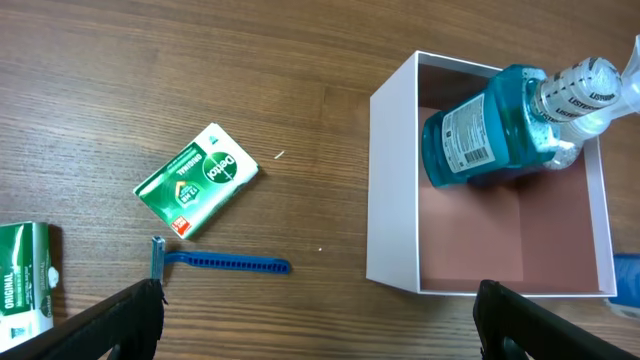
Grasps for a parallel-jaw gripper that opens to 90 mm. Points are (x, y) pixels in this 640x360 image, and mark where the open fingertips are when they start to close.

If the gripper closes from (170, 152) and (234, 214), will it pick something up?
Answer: Yes

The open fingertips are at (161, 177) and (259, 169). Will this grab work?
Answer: No

